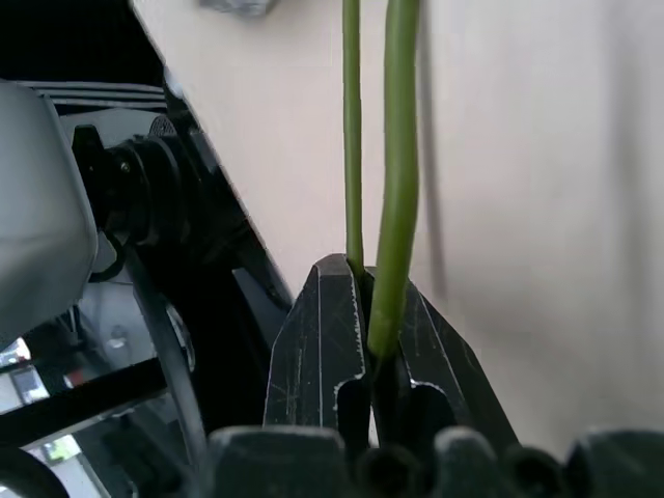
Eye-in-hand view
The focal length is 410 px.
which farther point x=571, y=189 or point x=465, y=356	point x=571, y=189
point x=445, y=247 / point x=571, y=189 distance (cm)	3
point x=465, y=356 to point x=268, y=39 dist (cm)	13
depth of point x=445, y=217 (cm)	11
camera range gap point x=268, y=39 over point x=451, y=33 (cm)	5
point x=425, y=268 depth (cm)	12
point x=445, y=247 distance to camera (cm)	11
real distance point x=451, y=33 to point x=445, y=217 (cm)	5
